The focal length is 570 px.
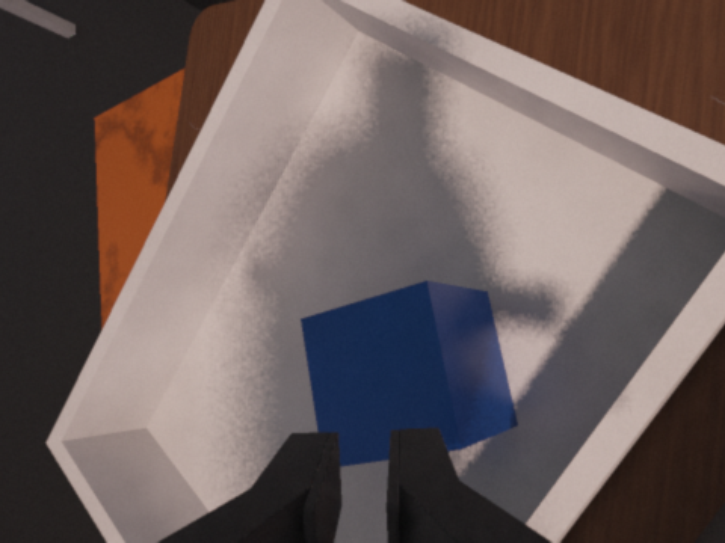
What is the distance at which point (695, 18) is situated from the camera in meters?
0.171

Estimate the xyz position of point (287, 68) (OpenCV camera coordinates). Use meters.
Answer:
(-0.029, -0.080, 0.228)

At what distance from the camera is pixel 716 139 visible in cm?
16.5

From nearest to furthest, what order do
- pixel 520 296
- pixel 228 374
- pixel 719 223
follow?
pixel 719 223, pixel 520 296, pixel 228 374

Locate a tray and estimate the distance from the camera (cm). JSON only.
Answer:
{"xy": [391, 204], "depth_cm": 22.4}

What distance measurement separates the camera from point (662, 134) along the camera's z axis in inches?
5.23

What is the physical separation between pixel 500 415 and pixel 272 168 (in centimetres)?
14.4

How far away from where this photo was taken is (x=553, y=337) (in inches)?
7.23

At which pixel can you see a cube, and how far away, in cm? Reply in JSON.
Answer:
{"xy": [408, 370], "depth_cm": 16.0}

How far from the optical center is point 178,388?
0.923 feet

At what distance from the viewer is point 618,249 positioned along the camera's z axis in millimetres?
175

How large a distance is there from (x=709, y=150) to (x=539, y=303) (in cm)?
7.5

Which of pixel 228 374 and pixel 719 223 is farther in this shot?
pixel 228 374

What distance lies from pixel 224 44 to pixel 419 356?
0.690 feet

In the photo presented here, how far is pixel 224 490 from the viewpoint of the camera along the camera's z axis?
25.8cm

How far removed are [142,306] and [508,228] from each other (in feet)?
0.505

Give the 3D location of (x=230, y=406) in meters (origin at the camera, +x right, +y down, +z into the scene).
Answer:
(-0.059, 0.061, 0.261)

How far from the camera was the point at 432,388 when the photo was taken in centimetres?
15.5
